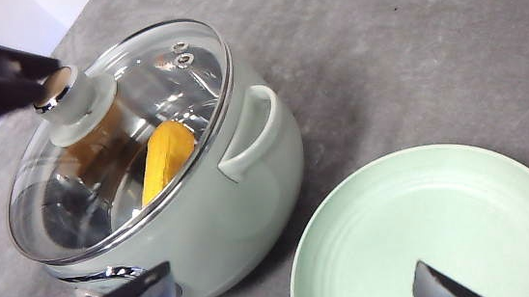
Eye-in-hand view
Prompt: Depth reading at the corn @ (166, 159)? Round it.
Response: 40 centimeters

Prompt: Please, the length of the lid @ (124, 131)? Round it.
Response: 23 centimeters

